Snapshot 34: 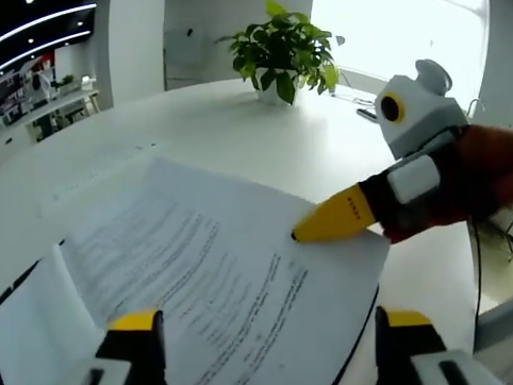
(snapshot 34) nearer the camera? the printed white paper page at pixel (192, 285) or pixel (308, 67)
The printed white paper page at pixel (192, 285).
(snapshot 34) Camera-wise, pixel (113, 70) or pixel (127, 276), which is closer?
Pixel (127, 276).
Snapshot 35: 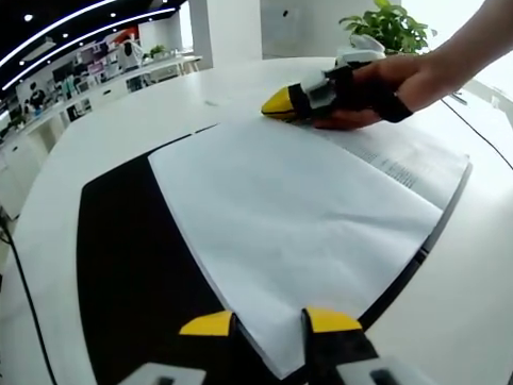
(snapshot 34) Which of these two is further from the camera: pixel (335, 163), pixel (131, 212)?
Pixel (335, 163).
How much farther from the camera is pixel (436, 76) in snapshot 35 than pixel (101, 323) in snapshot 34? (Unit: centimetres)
3.0 cm.
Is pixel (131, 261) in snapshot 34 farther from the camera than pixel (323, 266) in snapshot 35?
Yes.
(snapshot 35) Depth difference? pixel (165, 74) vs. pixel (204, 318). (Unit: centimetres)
338.0 cm.
